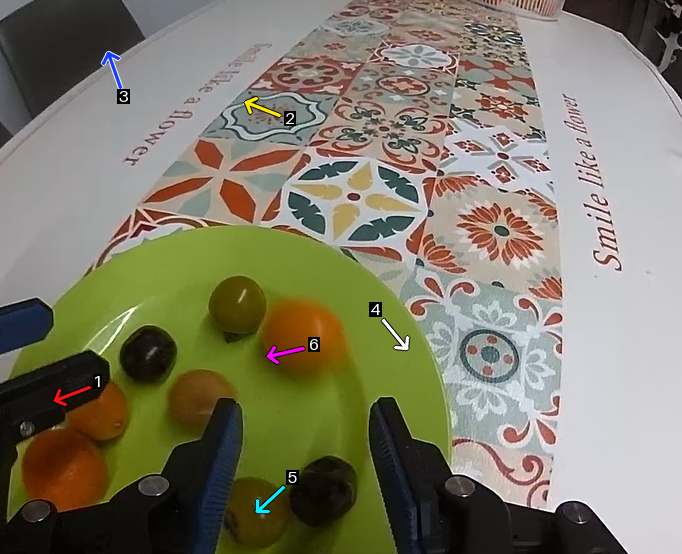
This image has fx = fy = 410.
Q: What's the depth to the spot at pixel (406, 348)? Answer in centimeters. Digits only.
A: 18
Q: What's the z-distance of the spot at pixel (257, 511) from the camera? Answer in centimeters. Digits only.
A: 13
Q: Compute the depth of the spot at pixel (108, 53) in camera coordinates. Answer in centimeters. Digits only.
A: 81
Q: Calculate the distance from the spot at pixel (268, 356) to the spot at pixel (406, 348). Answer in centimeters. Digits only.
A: 7
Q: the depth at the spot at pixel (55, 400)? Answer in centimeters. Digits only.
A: 10
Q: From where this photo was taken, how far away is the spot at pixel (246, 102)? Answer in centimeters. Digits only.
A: 36
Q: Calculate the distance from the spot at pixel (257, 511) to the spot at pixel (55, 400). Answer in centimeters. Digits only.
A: 8
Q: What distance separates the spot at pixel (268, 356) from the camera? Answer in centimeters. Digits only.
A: 19
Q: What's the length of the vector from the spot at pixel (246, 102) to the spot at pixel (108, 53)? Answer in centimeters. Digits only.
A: 79
